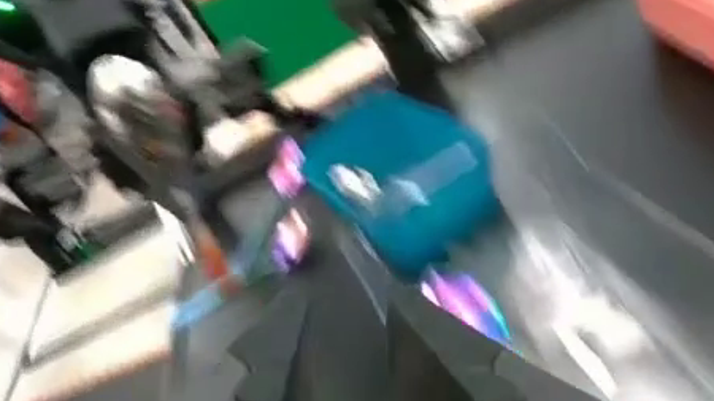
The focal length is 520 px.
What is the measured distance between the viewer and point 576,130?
20.45 inches

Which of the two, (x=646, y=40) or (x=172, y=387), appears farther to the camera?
(x=646, y=40)

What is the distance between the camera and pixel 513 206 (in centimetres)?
48.2

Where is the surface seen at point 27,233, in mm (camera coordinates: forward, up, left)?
(671, -46, 466)

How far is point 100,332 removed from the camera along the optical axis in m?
1.960

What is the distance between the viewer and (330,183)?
582 millimetres

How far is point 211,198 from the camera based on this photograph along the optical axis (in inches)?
28.91

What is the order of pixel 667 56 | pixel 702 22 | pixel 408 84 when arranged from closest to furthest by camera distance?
1. pixel 702 22
2. pixel 667 56
3. pixel 408 84

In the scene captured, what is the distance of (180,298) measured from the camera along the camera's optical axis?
595 mm

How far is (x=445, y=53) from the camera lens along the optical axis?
69.0cm

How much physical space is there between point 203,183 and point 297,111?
6.90 inches

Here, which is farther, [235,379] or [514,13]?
[514,13]

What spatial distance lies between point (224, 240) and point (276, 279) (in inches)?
5.30

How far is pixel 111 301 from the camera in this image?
6.842 feet

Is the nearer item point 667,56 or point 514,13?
point 667,56

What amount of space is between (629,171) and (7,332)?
275.9cm

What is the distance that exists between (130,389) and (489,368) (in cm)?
183.8

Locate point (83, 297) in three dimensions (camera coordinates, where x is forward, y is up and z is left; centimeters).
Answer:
(223.2, -44.9, 127.6)

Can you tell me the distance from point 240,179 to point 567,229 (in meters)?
0.445

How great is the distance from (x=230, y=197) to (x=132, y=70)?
1.381ft

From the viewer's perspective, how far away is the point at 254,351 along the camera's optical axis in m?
0.071

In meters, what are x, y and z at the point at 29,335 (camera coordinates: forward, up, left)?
(2.191, -0.628, 1.531)

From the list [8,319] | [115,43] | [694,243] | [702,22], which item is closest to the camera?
[115,43]
